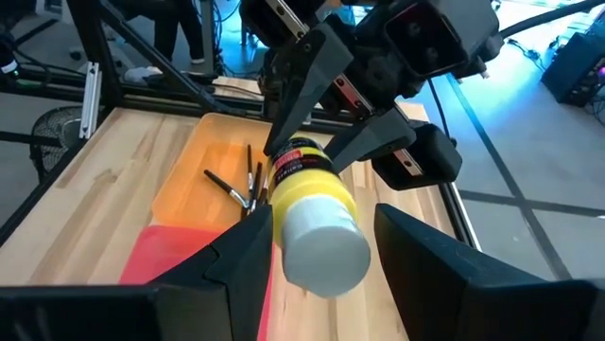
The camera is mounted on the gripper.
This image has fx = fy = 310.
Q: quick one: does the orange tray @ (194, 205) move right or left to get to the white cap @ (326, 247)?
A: Right.
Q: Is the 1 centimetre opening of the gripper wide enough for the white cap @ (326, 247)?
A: No.
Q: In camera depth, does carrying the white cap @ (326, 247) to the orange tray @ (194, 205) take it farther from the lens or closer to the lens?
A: Farther.
